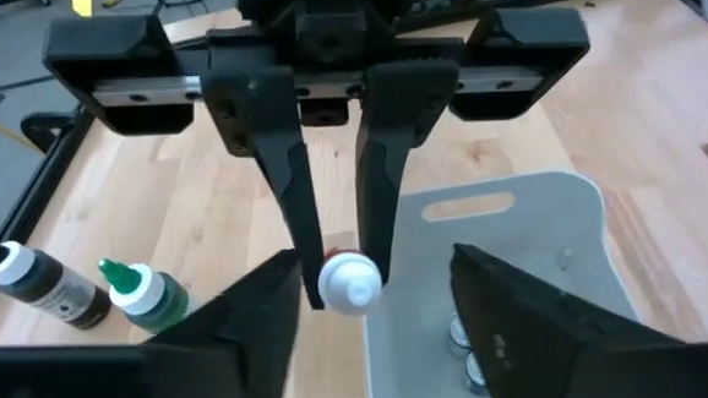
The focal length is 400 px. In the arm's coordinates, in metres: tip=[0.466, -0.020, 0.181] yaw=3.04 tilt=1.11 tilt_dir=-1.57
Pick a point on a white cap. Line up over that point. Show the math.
White cap: pixel (350, 279)
Where the gripper would land: (374, 261)
Gap right in the image ≈ -0.007 m
Gap up in the image ≈ -0.006 m
Image right, in the arm's axes = (cos(yaw), sin(yaw)) = (cos(3.04), sin(3.04)) = (-0.995, 0.101)
Image up, in the arm's axes = (-sin(yaw), cos(yaw)) = (-0.101, -0.995)
Move = gap right × image right + gap up × image up = -0.007 × (-0.995, 0.101) + (-0.006) × (-0.101, -0.995) = (0.008, 0.005) m
New position = tip + move = (0.466, -0.020) + (0.008, 0.005) = (0.474, -0.015) m
Distance to move = √(0.008² + 0.005²) = 0.009 m
Lined up before moving (within 0.02 m)? 0.009 < 0.02, so yes
